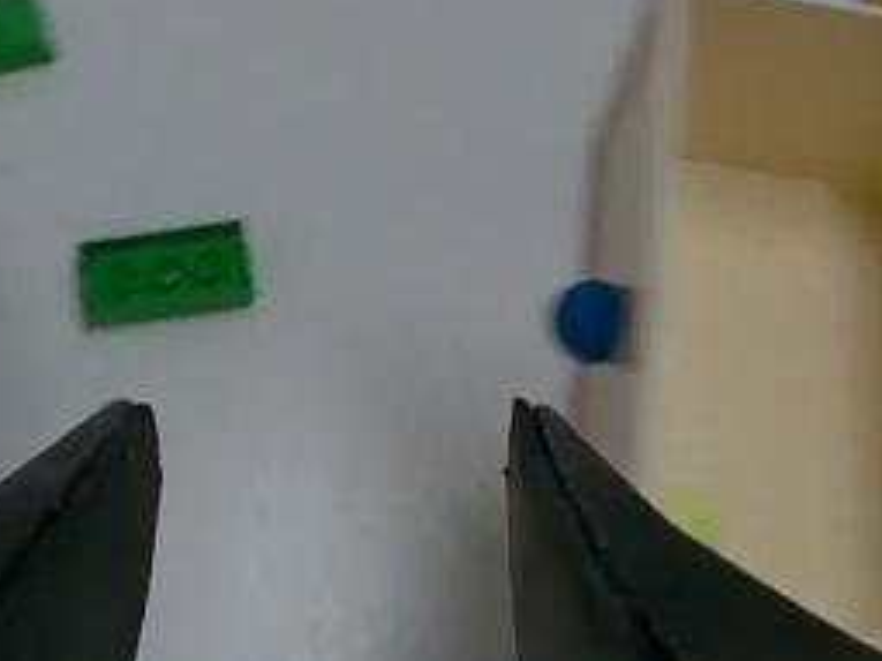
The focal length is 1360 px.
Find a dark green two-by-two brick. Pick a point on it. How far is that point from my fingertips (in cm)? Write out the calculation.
Where the fingertips would meet: pixel (330, 438), depth ≈ 14.9 cm
Dark green two-by-two brick: pixel (153, 275), depth ≈ 50.9 cm
Forward = object depth − fingertip depth = 50.9 − 14.9 = 36.0 cm
Right of the fingertips ≈ -8.2 cm
Down from the fingertips ≈ -2.1 cm
Straight-line distance = √(forward² + right² + down²) = √(36.0² + (-8.2)² + (-2.1)²) = 37.0 cm
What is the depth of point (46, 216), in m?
0.529
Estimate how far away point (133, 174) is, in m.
0.542
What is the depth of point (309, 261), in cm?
53.3
